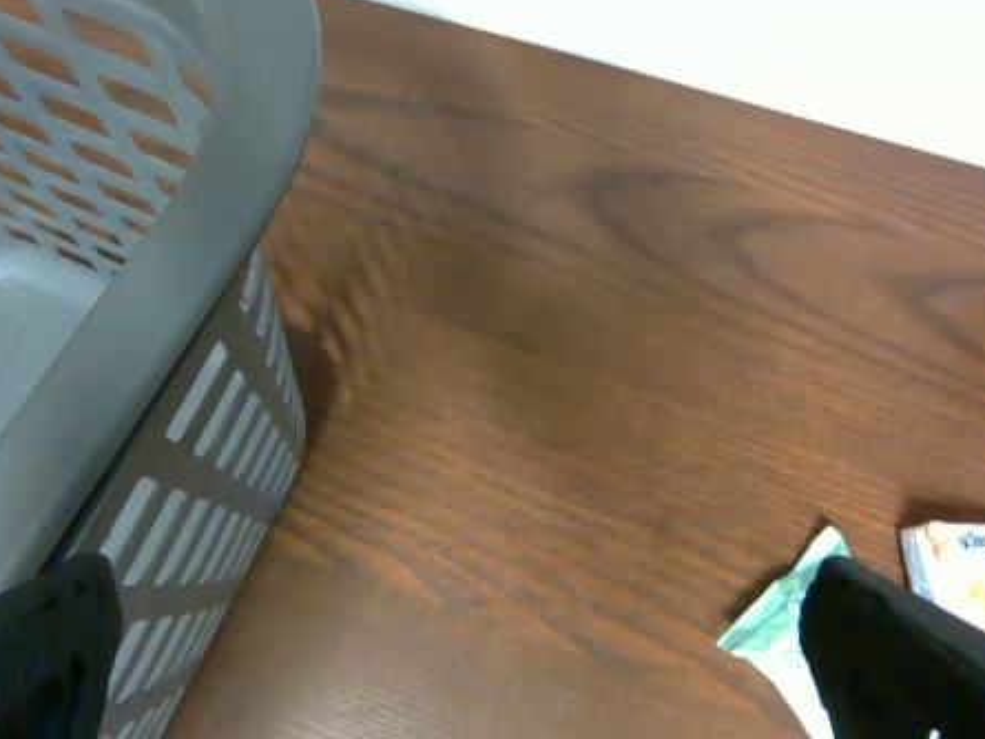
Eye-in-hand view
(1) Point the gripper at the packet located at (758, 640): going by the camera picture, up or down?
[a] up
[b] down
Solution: b
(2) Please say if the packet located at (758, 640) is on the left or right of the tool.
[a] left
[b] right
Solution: b
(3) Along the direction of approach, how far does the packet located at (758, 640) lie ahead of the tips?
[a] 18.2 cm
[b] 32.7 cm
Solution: a
